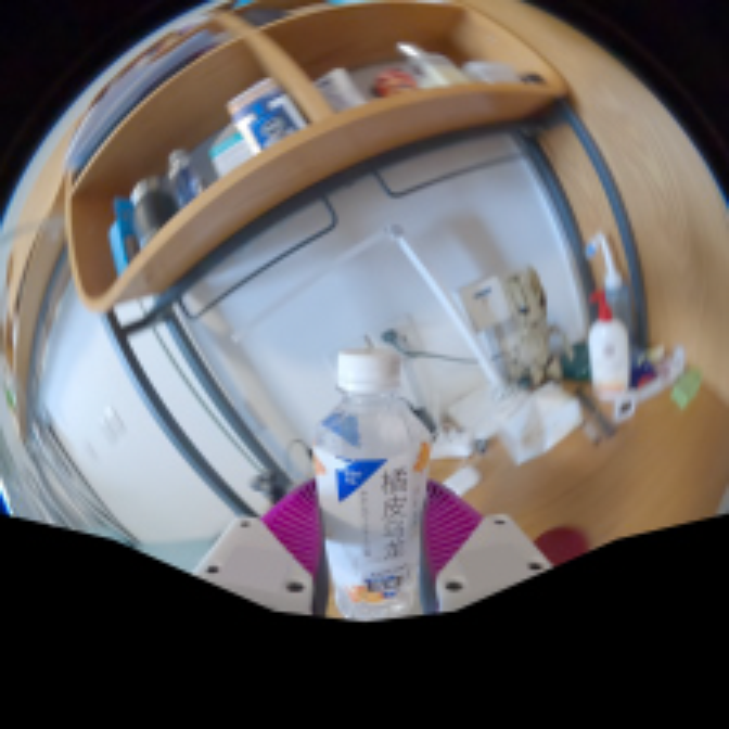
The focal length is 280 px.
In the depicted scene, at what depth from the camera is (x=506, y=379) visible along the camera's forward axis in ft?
1.708

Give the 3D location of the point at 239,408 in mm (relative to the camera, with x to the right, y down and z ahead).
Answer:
(-281, 101, 580)

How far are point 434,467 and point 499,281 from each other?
360 millimetres

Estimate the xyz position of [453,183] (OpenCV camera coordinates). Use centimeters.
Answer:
(17.2, -35.1, 45.7)

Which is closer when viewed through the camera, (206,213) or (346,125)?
(346,125)

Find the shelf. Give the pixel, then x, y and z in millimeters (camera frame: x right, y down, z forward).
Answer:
(278, 164), at (-95, -214, 239)

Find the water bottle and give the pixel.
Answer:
(379, 506)

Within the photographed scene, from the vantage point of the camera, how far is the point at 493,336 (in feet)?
1.735

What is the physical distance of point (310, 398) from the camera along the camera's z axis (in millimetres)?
584

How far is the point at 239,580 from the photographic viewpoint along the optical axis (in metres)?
0.056

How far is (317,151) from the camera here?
253mm

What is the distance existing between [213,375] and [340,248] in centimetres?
37.4

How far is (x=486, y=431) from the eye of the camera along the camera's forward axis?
463mm

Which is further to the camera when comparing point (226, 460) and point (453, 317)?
point (226, 460)

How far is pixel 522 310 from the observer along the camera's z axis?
0.388 metres

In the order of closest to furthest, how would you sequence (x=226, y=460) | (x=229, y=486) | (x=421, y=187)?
(x=229, y=486) → (x=421, y=187) → (x=226, y=460)

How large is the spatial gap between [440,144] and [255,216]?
0.315 m

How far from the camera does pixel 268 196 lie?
1.019 feet

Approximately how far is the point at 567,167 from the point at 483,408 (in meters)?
0.543
